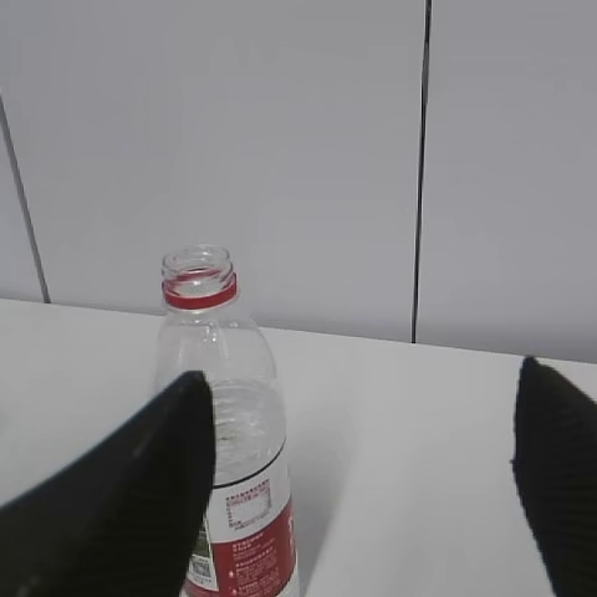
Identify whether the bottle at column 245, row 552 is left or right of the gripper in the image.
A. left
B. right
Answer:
A
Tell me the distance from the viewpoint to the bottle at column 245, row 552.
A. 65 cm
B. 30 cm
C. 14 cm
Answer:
B
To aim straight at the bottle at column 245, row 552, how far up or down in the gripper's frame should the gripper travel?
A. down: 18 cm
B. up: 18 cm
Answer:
A
